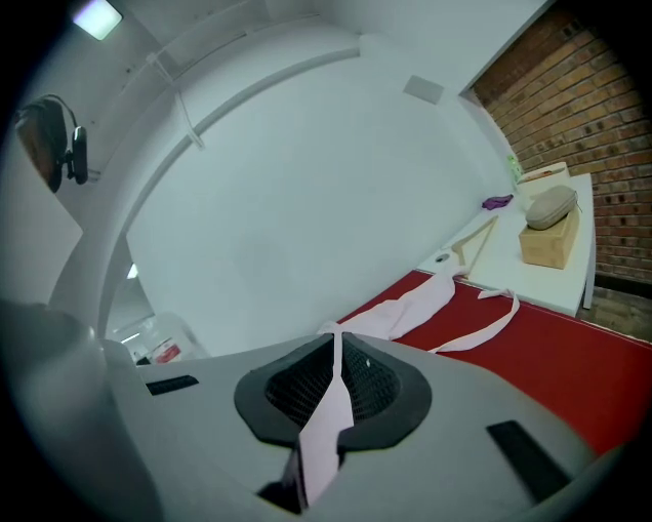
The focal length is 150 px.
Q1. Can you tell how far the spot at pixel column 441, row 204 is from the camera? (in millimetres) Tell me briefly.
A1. It's roughly 635 mm from the lens.

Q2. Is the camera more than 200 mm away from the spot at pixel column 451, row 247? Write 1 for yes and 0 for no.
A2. 1

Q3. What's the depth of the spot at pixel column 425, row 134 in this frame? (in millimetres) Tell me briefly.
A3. That's 603 mm.

